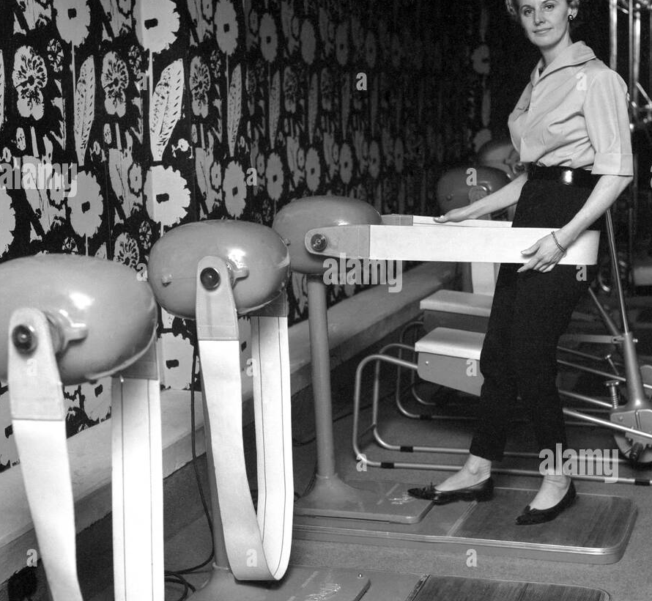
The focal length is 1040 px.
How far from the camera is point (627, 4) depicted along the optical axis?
6.72m

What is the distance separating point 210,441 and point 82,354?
86cm

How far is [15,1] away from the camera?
3005mm

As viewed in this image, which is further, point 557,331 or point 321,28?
point 321,28

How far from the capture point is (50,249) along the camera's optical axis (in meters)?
3.22

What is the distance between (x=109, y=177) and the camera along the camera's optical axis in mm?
3544

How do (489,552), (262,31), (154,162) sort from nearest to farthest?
(489,552) < (154,162) < (262,31)

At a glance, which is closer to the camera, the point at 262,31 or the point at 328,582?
the point at 328,582

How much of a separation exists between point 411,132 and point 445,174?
5.53 feet

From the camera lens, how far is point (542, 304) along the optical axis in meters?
3.07

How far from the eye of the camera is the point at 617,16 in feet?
22.2

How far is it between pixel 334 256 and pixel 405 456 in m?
1.29

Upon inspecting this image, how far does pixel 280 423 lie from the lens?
270 cm

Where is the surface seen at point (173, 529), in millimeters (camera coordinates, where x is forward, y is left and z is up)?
(3300, 482, -724)

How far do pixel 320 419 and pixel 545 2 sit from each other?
1445mm

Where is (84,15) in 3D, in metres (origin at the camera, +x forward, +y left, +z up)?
(3.35, 0.77, 0.91)

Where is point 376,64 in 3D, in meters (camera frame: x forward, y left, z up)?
(6.02, -0.30, 1.37)

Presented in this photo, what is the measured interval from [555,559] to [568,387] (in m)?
2.16

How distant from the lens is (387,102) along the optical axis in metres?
6.19

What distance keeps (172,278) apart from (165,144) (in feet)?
5.21

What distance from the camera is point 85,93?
11.1 feet

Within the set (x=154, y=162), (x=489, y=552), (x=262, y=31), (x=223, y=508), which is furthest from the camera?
(x=262, y=31)

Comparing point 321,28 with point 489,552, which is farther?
point 321,28
